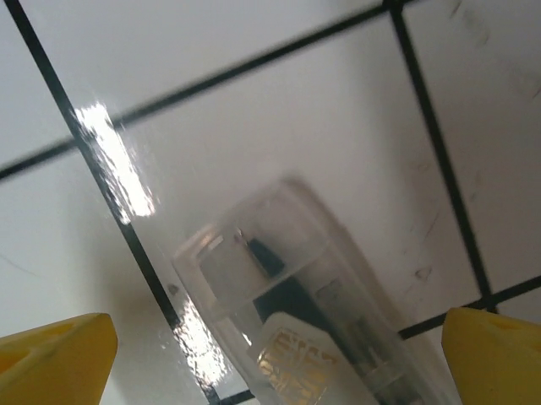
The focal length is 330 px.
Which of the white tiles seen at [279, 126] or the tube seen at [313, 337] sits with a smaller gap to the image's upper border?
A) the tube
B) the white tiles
B
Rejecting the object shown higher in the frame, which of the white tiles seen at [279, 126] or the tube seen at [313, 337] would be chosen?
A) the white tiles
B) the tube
B
